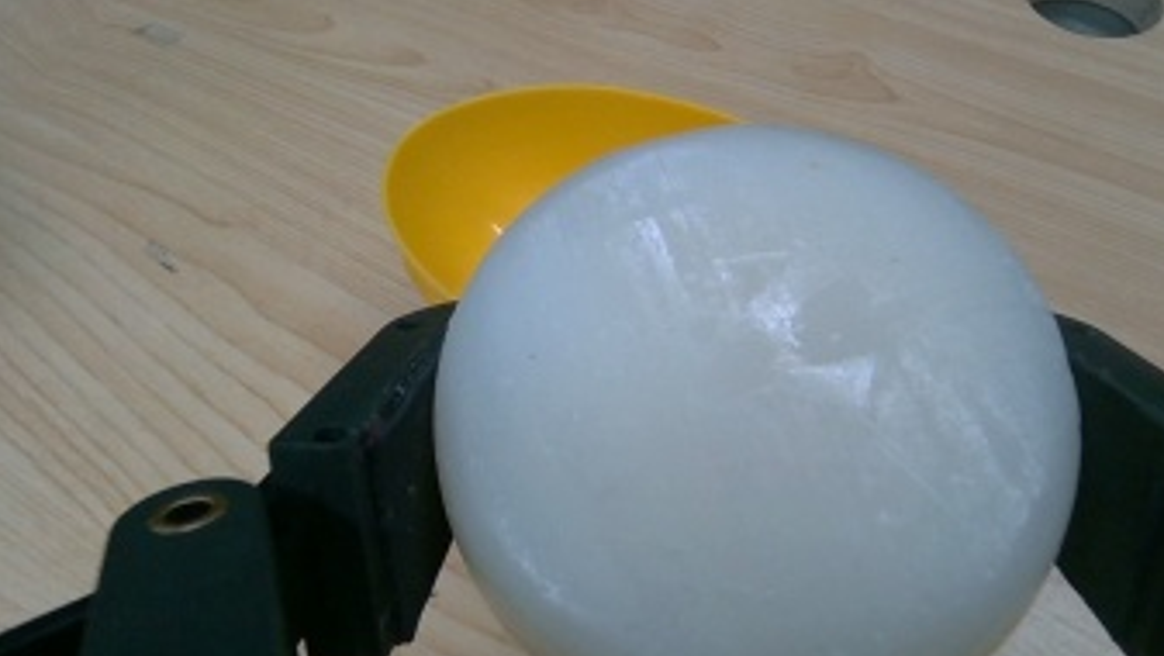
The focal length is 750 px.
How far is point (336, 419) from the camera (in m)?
0.072
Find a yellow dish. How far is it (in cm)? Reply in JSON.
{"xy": [485, 157], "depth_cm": 19.0}
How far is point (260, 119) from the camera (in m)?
0.271
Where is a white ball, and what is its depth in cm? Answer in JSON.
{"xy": [758, 402], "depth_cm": 7.1}
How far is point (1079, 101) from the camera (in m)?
0.256
